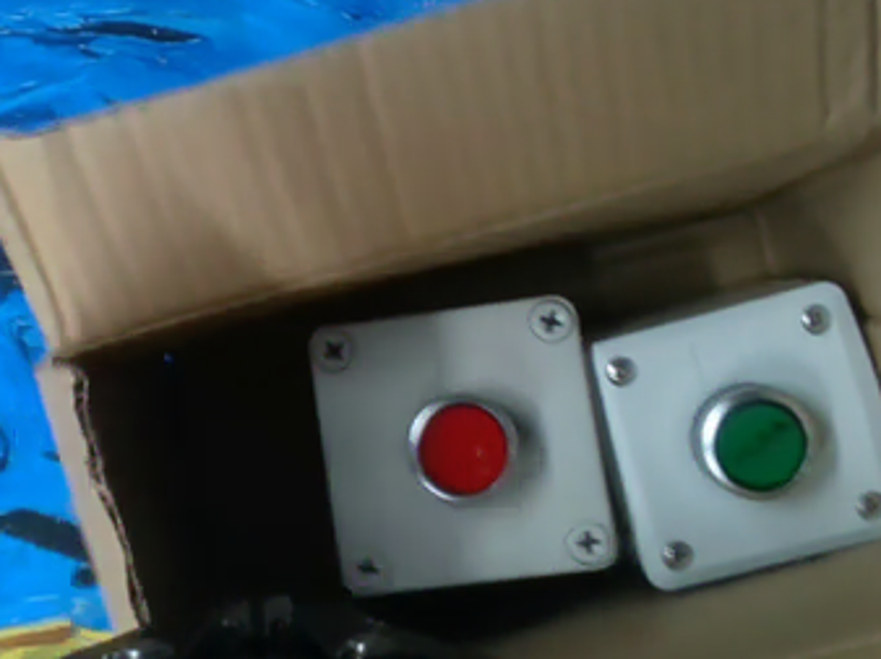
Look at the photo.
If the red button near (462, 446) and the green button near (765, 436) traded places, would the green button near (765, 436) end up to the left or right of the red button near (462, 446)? left
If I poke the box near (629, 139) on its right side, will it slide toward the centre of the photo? yes
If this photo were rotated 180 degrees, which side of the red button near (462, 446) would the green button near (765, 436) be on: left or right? left
